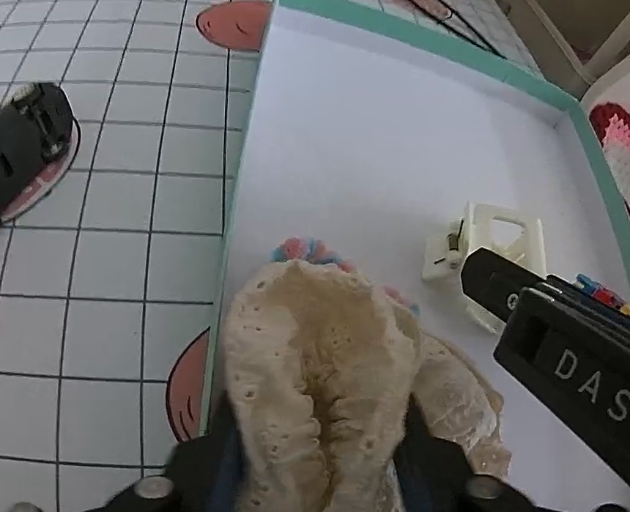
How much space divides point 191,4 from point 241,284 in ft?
0.65

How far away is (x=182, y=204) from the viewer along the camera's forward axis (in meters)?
0.18

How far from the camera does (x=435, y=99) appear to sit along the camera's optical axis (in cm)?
26.2

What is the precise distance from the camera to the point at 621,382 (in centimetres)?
6.4

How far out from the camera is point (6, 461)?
11.1cm

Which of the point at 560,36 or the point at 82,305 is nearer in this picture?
the point at 82,305

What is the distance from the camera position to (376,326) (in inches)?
4.43

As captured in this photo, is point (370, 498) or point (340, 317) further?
point (340, 317)

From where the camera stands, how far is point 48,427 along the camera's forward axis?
0.12m

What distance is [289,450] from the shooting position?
0.10 meters

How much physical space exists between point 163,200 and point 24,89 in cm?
7.7

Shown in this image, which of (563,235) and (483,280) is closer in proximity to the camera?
(483,280)

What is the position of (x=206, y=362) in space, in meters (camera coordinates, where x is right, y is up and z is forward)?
(-0.038, -0.036, 0.150)

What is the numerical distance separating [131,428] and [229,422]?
5.4 cm

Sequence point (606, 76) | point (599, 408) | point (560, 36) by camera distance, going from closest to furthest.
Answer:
1. point (599, 408)
2. point (606, 76)
3. point (560, 36)

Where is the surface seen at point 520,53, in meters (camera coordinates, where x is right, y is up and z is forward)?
(0.191, 0.194, 0.361)

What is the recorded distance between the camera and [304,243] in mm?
163

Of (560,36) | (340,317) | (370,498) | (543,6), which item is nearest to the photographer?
(370,498)

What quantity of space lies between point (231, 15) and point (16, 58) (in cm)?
13.4

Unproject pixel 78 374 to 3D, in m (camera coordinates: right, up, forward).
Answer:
(-0.081, -0.039, 0.134)

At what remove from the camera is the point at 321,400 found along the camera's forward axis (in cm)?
10.9

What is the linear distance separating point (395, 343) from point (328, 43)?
21.4 cm

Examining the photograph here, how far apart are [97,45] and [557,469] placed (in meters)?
0.32
